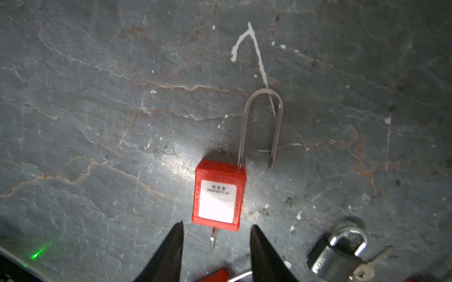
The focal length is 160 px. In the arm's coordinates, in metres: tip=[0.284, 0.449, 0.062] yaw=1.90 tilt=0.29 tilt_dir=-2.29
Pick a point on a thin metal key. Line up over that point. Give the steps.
Thin metal key: pixel (365, 271)
Where the gripper would land: (220, 201)
Error right in the picture ≈ 0.127 m
Error up in the picture ≈ -0.067 m
Picture right, in the arm's axes = (cos(yaw), sin(yaw)) = (cos(1.90), sin(1.90)) = (-0.323, 0.946)
Picture up, in the arm's axes = (-sin(yaw), cos(yaw)) = (-0.946, -0.323)
Move = error right * picture right + error up * picture up = 0.127 * (-0.323, 0.946) + (-0.067) * (-0.946, -0.323) = (0.022, 0.142) m
New position = tip + move = (0.284, 0.449) + (0.022, 0.142) = (0.306, 0.591) m
Distance to move = sqrt(0.022^2 + 0.142^2) = 0.144 m
Lined up before moving (within 0.02 m)? 0.144 >= 0.02, so no
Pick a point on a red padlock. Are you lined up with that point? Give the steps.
Red padlock: pixel (220, 180)
Where the gripper would land: (220, 201)
Error right in the picture ≈ -0.001 m
Error up in the picture ≈ 0.017 m
Picture right, in the arm's axes = (cos(yaw), sin(yaw)) = (cos(1.90), sin(1.90)) = (-0.323, 0.946)
Picture up, in the arm's axes = (-sin(yaw), cos(yaw)) = (-0.946, -0.323)
Move = error right * picture right + error up * picture up = -0.001 * (-0.323, 0.946) + 0.017 * (-0.946, -0.323) = (-0.016, -0.006) m
New position = tip + move = (0.284, 0.449) + (-0.016, -0.006) = (0.268, 0.443) m
Distance to move = sqrt((-0.016)^2 + (-0.006)^2) = 0.017 m
Lined up (within 0.02 m)? 0.017 < 0.02, so yes
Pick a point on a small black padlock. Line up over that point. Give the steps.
Small black padlock: pixel (333, 264)
Where the gripper would land: (220, 201)
Error right in the picture ≈ 0.093 m
Error up in the picture ≈ -0.052 m
Picture right, in the arm's axes = (cos(yaw), sin(yaw)) = (cos(1.90), sin(1.90)) = (-0.323, 0.946)
Picture up, in the arm's axes = (-sin(yaw), cos(yaw)) = (-0.946, -0.323)
Move = error right * picture right + error up * picture up = 0.093 * (-0.323, 0.946) + (-0.052) * (-0.946, -0.323) = (0.019, 0.105) m
New position = tip + move = (0.284, 0.449) + (0.019, 0.105) = (0.303, 0.554) m
Distance to move = sqrt(0.019^2 + 0.105^2) = 0.107 m
Lined up before moving (within 0.02 m)? 0.107 >= 0.02, so no
